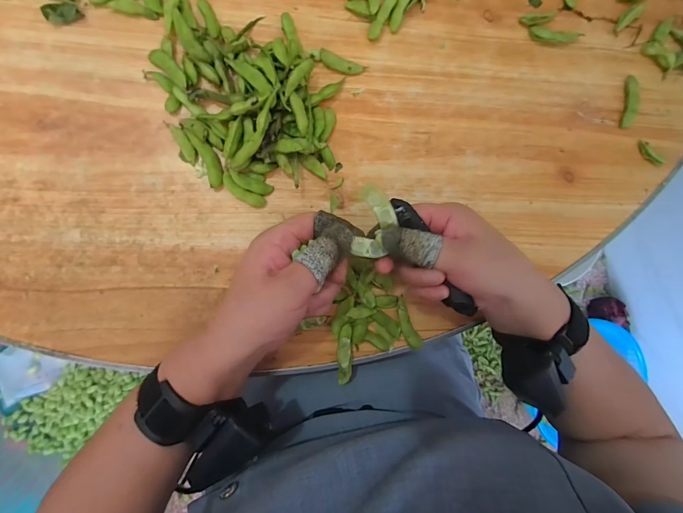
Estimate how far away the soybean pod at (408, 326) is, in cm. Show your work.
Endpoints: (398, 298), (420, 346)
Real size: about 5.0 cm
Size in pixels = sqrt((420 - 398)^2 + (346 - 298)^2) = 53 px
Focal length: about 330 px
Depth = focal length * real size / size in pixels = 330 * 5.0 / 53 = 31.1 cm
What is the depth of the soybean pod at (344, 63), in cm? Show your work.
Endpoints: (319, 51), (363, 71)
Real size: about 4.5 cm
Size in pixels = sqrt((363 - 319)^2 + (71 - 51)^2) = 48 px
Depth = focal length * real size / size in pixels = 330 * 4.5 / 48 = 30.9 cm
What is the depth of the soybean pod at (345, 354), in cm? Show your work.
Endpoints: (344, 324), (344, 384)
Real size: about 5.5 cm
Size in pixels = 384 - 324 = 60 px
Depth = focal length * real size / size in pixels = 330 * 5.5 / 60 = 30.2 cm
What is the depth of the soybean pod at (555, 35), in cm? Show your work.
Endpoints: (528, 28), (578, 38)
Real size: about 5.2 cm
Size in pixels = sqrt((578 - 528)^2 + (38 - 28)^2) = 51 px
Depth = focal length * real size / size in pixels = 330 * 5.2 / 51 = 33.6 cm
